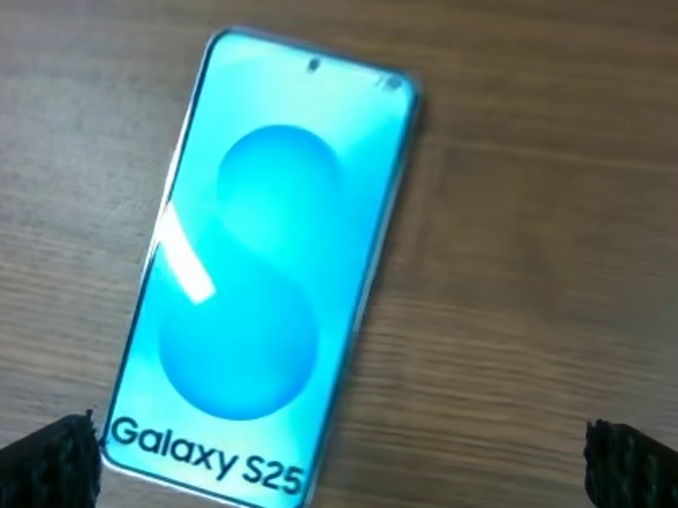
**Find the distance between the phone at pixel x=264, y=261 and the camera.
A: 168 mm B: 433 mm C: 269 mm**
A

**How far is pixel x=21, y=25 from where the picture was taken?
A: 866 mm B: 181 mm C: 396 mm**
B

**Give me the depth of pixel x=34, y=246.
A: 179 mm B: 273 mm**
A

**What depth would a depth sensor at the camera report for pixel x=360, y=272?
A: 166 mm B: 83 mm**
A

**is pixel x=261, y=285 further away than 100 mm from cam
A: No B: Yes**
B

**Compute the depth of pixel x=84, y=238 in camera coordinates.
A: 178 mm B: 119 mm C: 397 mm D: 266 mm**
A

